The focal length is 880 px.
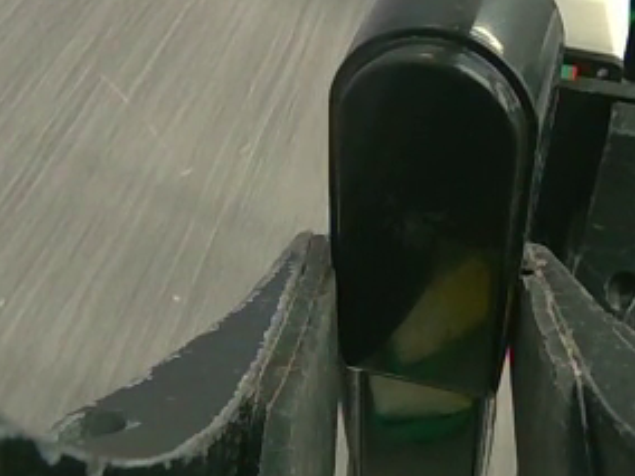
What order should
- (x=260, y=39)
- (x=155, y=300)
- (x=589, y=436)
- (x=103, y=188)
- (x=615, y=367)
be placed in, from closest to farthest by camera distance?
(x=589, y=436)
(x=615, y=367)
(x=155, y=300)
(x=103, y=188)
(x=260, y=39)

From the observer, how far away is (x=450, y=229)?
0.353 feet

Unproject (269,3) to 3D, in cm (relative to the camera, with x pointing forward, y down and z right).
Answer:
(71.9, -19.3, -3.9)

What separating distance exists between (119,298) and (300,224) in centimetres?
12.9

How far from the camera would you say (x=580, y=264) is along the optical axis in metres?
0.22

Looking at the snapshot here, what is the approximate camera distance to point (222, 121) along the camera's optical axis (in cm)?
62.3

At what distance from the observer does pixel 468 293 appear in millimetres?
112

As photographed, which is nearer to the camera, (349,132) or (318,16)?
(349,132)

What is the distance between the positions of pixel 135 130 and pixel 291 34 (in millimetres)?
174

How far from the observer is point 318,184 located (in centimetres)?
61.4

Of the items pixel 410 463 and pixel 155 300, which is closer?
pixel 410 463

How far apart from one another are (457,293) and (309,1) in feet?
2.16

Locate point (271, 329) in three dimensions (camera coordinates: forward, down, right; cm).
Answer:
(10.0, 1.0, -0.5)

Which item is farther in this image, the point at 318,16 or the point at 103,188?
the point at 318,16

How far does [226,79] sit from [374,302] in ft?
1.83

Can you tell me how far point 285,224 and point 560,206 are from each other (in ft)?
1.21

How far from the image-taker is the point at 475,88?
9.2cm

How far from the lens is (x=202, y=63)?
25.65 inches

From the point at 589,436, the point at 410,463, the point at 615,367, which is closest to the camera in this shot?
the point at 589,436

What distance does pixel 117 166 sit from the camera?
1.873 ft

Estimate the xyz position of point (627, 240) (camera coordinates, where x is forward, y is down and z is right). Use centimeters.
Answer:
(21.4, 0.1, 7.8)

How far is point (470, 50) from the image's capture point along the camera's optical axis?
92 mm

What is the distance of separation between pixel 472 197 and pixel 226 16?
61.8cm
